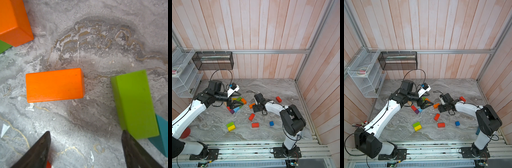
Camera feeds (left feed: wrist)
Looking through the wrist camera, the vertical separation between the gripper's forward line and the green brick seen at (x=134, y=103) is 3.1 centimeters up.
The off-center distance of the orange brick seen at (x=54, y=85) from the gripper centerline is 3.5 centimeters to the left.
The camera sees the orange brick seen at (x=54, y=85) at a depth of 9.9 centimeters.
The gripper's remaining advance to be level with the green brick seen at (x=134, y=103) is 1.1 centimeters.
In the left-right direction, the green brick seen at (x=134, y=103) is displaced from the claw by 4.6 centimeters to the right.
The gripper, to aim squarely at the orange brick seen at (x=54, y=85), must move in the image up.
